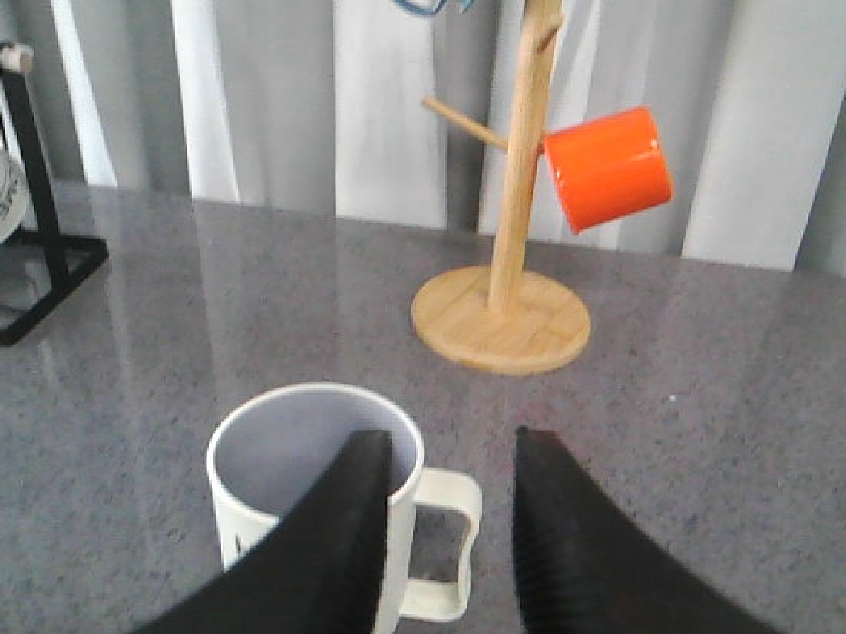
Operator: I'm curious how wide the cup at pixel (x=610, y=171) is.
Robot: approximately 66 millimetres
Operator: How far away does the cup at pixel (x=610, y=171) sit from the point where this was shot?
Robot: approximately 466 millimetres
